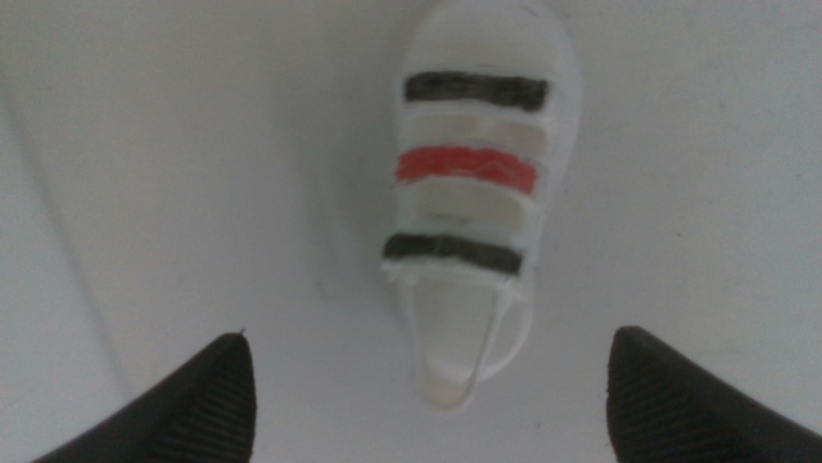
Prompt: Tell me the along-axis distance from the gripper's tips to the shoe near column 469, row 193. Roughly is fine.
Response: The shoe near column 469, row 193 is 5 centimeters ahead.

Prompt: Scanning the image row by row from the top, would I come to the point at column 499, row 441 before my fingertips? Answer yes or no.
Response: No.

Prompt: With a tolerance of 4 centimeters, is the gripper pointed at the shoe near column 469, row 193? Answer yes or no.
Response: yes

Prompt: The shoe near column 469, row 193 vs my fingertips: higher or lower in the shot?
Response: In the shot, the shoe near column 469, row 193 appears higher than the fingertips.

